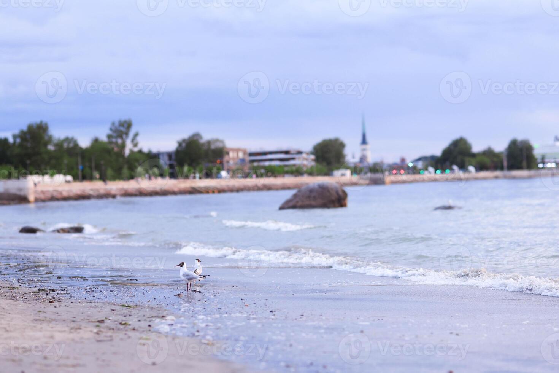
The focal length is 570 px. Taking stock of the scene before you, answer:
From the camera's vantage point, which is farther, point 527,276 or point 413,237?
point 413,237

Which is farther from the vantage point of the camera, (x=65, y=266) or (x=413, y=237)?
(x=413, y=237)

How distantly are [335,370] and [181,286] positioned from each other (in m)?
5.57

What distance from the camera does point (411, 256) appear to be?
574 inches

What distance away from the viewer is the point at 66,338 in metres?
6.11

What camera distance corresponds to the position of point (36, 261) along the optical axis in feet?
48.3

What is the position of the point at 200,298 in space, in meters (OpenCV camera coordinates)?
(-1.25, 1.77, 9.03)

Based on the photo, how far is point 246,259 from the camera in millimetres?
15367

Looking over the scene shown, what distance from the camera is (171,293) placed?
959 centimetres

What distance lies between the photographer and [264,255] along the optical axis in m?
15.6

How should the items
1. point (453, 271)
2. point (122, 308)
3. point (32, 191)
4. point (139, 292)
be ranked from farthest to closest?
1. point (32, 191)
2. point (453, 271)
3. point (139, 292)
4. point (122, 308)

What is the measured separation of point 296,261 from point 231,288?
15.3 feet

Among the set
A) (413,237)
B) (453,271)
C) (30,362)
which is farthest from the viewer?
(413,237)

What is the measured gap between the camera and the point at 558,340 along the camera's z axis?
633 centimetres

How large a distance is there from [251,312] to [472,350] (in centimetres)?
303

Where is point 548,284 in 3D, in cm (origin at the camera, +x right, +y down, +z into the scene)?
(451, 165, 962)

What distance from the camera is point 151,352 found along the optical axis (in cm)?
567

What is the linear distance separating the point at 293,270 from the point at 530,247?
21.2 feet

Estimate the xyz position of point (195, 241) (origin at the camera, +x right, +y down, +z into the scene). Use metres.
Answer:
(-3.03, 1.99, 20.59)

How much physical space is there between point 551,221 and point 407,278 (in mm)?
13761

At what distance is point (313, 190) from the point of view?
36.7m

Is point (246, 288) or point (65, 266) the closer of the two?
point (246, 288)

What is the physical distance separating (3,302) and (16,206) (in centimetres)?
5723
